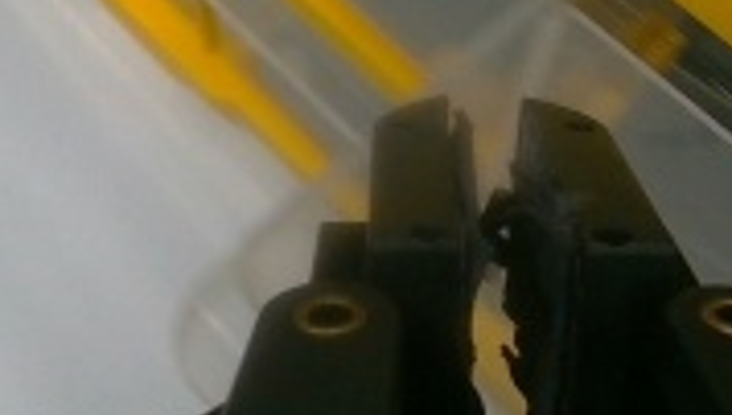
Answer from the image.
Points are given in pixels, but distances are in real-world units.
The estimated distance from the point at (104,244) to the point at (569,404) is 26.9 cm.
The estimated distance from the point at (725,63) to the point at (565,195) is 7.1 cm.
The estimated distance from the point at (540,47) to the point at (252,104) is 18.9 cm.
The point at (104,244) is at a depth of 32.7 cm.
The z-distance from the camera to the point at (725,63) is 14.2 cm.
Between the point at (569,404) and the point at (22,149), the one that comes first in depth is the point at (569,404).
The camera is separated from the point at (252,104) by 32.4 cm.
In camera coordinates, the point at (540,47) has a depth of 14.8 cm.
